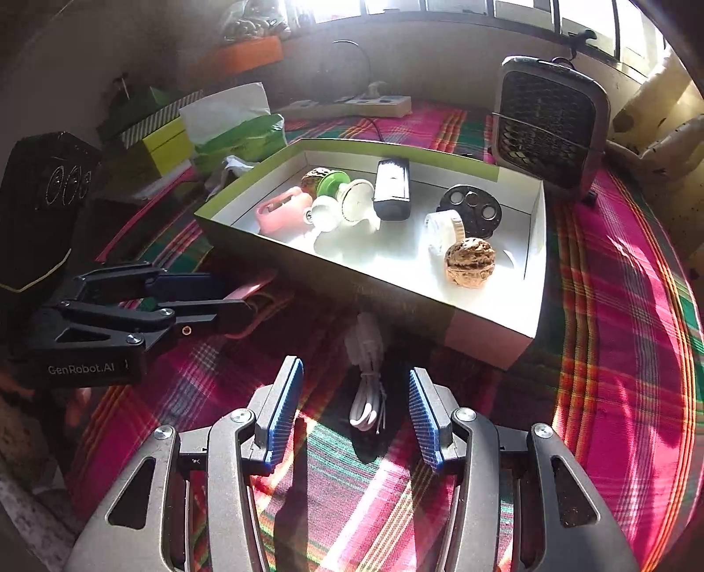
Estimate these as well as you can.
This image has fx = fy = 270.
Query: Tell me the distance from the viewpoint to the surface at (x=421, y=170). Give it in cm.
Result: 21
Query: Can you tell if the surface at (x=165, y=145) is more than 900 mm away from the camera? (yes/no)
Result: No
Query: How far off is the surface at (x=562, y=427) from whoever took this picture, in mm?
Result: 93
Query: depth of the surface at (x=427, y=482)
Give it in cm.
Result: 9
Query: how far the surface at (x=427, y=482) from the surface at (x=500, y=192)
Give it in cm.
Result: 21
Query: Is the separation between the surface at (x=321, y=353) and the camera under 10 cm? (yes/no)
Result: No
